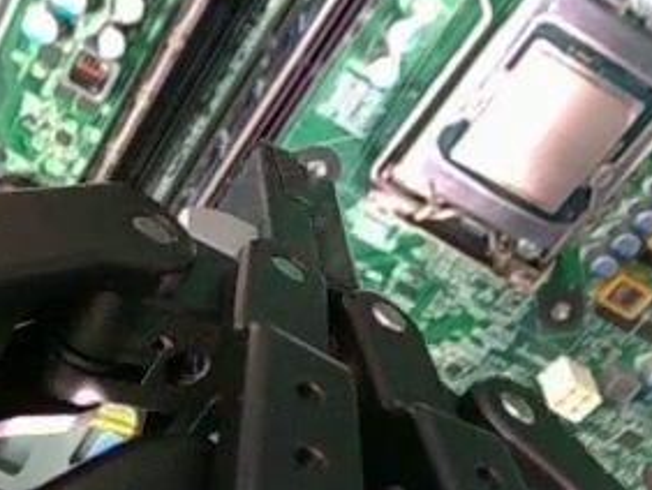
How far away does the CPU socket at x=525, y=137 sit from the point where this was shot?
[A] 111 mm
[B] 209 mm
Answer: B
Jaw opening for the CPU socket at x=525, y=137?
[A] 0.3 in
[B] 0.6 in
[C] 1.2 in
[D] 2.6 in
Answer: D
